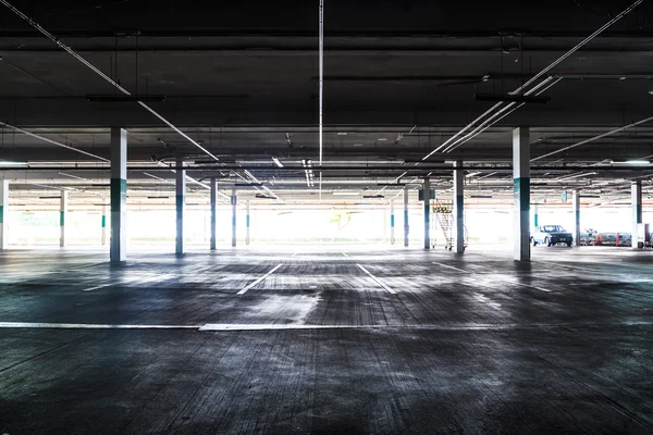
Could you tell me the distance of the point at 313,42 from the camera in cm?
1266

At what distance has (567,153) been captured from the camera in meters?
30.7

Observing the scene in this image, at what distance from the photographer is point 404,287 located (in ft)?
38.7

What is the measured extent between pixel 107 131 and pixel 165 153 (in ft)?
17.1

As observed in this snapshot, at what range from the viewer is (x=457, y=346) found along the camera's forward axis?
5648 millimetres

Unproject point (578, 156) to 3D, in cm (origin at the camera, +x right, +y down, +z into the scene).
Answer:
(1578, -385, 3042)

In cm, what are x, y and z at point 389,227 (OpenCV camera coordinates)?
(917, 152, 7119)

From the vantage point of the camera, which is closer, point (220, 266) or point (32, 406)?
point (32, 406)

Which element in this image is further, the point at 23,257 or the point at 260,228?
the point at 260,228

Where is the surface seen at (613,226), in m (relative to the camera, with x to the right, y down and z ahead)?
(41.44, 1.34, 70.19)

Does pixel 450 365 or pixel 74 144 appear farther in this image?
pixel 74 144

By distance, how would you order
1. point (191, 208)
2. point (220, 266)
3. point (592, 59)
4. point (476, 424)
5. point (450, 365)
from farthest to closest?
point (191, 208) > point (220, 266) > point (592, 59) > point (450, 365) > point (476, 424)

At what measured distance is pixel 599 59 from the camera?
584 inches

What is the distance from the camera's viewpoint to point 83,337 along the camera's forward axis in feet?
20.2

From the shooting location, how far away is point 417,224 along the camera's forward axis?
7175 cm

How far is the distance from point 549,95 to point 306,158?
46.2 ft

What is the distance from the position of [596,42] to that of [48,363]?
14.2m

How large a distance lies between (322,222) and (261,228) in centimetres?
911

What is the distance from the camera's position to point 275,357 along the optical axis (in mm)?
5156

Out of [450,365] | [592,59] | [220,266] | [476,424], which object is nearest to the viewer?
[476,424]

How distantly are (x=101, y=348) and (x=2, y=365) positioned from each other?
1.00 m

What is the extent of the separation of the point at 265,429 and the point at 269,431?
0.05 meters

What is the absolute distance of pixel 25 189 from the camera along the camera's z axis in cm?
5078
